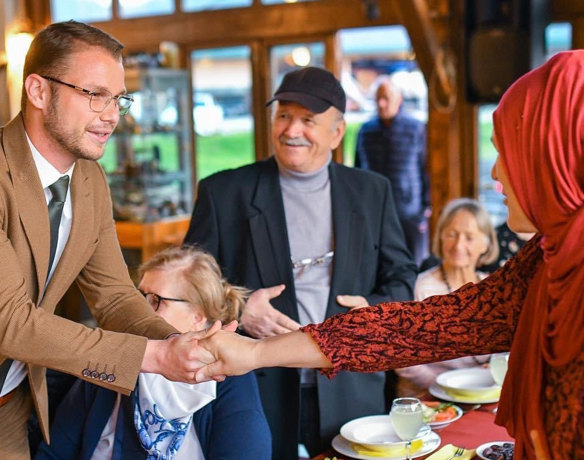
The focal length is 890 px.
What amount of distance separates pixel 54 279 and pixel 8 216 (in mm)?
221

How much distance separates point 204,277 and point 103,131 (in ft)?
2.03

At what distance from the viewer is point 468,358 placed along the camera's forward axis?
3.43m

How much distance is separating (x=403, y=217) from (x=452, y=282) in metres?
2.86

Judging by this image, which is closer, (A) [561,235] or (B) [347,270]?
(A) [561,235]

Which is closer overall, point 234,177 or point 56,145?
point 56,145

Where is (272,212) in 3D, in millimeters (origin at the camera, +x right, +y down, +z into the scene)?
(-67, -60, 3008)

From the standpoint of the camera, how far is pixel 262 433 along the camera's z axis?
232 centimetres

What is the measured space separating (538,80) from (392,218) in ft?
6.20

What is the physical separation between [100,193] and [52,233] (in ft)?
0.77

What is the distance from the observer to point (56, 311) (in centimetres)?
644

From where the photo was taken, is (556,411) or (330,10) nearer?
(556,411)

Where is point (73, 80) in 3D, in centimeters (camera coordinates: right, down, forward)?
(-49, -34, 200)

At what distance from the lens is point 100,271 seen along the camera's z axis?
2368 mm

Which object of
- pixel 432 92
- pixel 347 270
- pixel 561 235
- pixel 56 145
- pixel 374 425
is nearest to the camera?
pixel 561 235

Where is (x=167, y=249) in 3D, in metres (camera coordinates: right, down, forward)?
(-0.36, 0.06, 2.59)

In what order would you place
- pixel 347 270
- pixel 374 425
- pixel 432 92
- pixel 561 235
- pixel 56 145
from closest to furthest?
1. pixel 561 235
2. pixel 56 145
3. pixel 374 425
4. pixel 347 270
5. pixel 432 92

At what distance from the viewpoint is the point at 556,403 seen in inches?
53.1

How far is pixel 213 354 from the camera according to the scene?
1.96 metres

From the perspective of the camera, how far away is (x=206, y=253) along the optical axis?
8.80ft

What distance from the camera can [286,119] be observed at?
305cm

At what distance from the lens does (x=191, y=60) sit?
25.7 ft

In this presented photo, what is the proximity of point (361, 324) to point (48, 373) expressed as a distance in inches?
46.1
